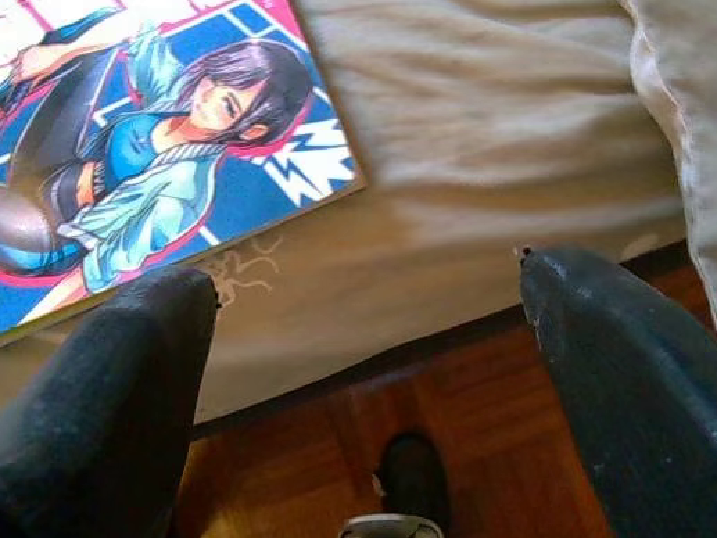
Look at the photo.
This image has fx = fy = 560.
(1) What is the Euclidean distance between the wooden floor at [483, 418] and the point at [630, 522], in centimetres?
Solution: Approximately 66.4 cm
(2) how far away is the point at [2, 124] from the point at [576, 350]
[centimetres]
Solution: Approximately 26.3 cm
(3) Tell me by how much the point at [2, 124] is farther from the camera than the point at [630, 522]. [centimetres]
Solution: Approximately 17.5 cm
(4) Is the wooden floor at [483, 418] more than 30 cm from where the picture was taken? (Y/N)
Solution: Y
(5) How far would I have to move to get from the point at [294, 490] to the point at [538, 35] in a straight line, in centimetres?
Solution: Approximately 66.2 cm
